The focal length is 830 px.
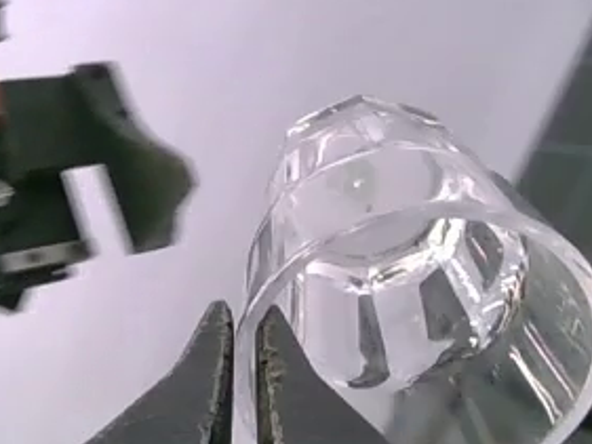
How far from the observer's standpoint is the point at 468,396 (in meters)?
0.156

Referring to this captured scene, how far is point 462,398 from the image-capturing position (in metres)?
0.156

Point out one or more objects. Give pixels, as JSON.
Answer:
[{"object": "glass wall", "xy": [428, 266]}]

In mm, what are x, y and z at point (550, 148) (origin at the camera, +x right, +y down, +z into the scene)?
(281, -82, 923)

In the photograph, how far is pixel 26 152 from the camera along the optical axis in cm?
38.3

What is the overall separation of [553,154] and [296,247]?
82.8 centimetres

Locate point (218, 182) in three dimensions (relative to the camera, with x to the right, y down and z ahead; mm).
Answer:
(-86, -44, 903)

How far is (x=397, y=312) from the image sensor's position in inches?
6.87

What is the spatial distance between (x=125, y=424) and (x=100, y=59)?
2.653 feet

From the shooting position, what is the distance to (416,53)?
3.098 feet

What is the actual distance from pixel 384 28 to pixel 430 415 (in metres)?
0.818

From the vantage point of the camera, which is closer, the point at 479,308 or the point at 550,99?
the point at 479,308

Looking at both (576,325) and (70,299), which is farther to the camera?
(70,299)

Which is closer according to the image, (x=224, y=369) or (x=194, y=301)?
(x=224, y=369)

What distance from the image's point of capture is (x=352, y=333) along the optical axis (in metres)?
0.171

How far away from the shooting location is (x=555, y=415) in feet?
0.474

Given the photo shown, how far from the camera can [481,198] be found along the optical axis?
0.434 ft
